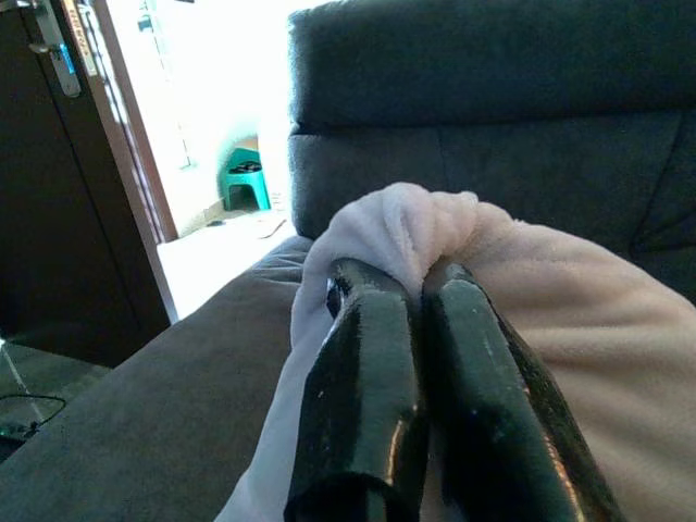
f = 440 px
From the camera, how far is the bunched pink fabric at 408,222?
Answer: It's roughly 9.5 cm from the lens.
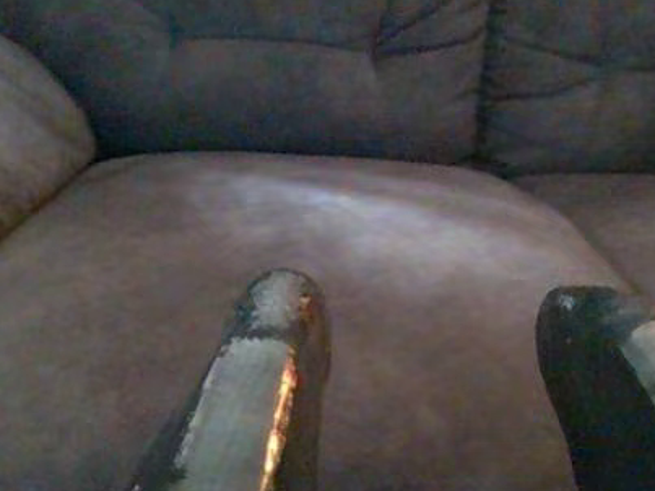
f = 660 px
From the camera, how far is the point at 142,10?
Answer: It's roughly 69.8 cm from the lens.
